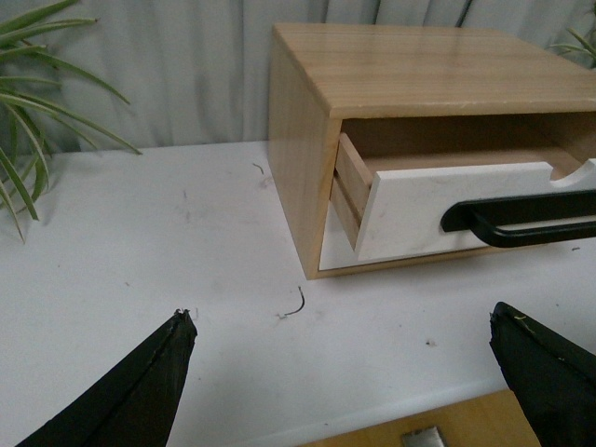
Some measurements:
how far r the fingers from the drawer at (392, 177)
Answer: 16.3 cm.
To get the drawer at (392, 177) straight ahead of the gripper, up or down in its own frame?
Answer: Down.
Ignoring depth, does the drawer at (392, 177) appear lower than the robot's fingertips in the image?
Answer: No.
